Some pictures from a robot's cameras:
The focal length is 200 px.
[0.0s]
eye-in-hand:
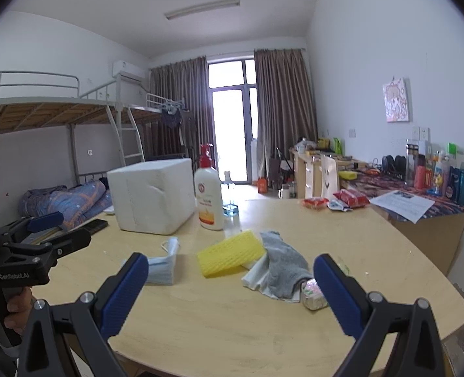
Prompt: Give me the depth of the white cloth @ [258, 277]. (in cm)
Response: 27.1

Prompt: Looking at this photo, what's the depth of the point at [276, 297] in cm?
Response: 23.8

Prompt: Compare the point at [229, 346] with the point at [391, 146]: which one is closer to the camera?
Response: point at [229, 346]

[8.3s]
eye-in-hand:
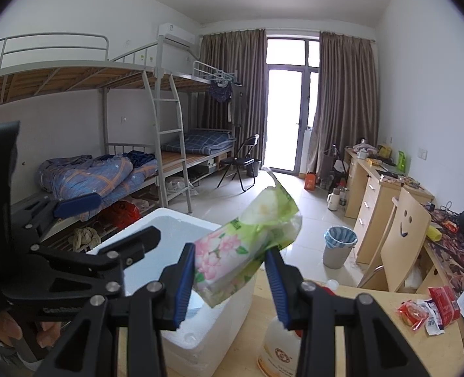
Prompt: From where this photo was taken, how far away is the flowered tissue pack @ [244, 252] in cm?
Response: 10.2

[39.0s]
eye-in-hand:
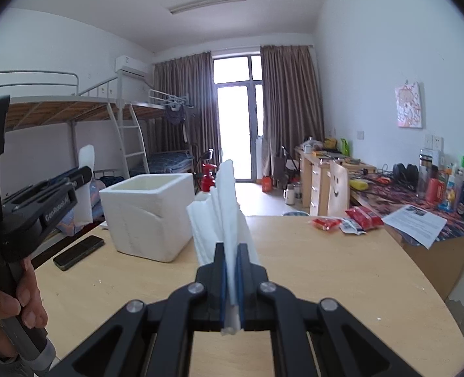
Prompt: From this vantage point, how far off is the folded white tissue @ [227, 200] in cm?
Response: 13.5

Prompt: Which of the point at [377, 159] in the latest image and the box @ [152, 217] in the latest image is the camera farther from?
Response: point at [377, 159] in the latest image

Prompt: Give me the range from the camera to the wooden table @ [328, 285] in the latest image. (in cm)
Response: 30.0

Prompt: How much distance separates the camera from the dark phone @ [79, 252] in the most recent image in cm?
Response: 39.2

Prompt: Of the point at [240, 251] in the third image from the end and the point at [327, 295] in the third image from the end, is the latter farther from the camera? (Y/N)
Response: N.

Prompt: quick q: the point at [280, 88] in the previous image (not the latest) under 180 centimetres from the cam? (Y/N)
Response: N.

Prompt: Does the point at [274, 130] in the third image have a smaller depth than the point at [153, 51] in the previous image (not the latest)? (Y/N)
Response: N.

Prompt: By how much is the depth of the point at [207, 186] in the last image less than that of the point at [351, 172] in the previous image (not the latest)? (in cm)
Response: 176.6

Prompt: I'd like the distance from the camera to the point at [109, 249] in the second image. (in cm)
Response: 10.5

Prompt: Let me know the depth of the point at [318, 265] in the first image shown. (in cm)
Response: 9.9

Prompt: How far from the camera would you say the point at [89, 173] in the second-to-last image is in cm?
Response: 117.2

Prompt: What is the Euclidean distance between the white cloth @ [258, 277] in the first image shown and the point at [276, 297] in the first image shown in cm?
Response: 4.3

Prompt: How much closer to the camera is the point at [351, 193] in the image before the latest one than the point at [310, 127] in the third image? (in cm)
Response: 128.6

